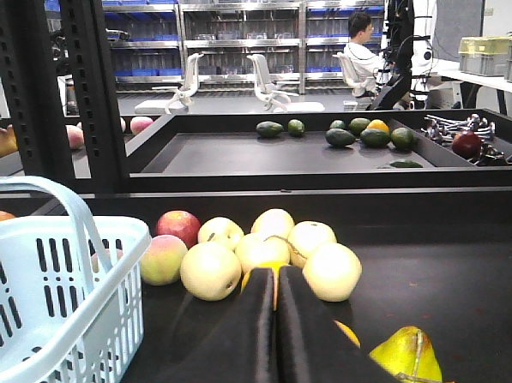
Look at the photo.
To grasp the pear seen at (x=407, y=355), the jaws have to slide right.
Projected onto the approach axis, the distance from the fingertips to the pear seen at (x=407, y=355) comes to 21.5 cm.
